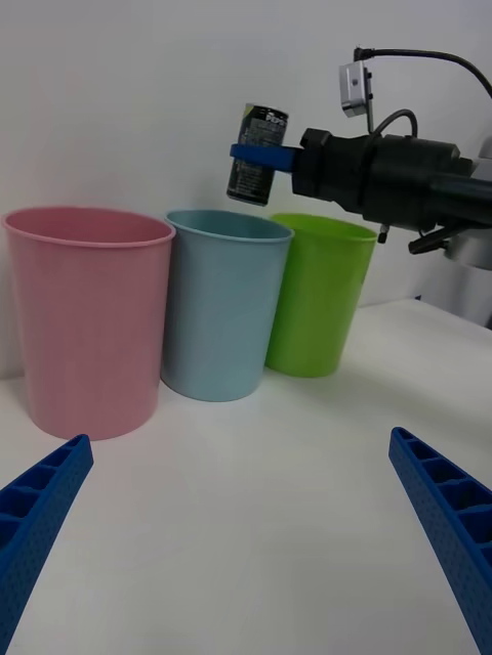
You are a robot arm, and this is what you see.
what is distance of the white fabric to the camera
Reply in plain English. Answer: The camera can't see the white fabric from here.
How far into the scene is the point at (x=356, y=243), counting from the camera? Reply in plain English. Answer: Around 50.8 cm.
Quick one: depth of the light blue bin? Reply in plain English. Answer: It's 44.7 cm away.
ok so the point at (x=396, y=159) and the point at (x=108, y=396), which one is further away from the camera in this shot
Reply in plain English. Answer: The point at (x=108, y=396), it's more distant.
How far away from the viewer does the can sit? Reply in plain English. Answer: That's 40.0 cm.
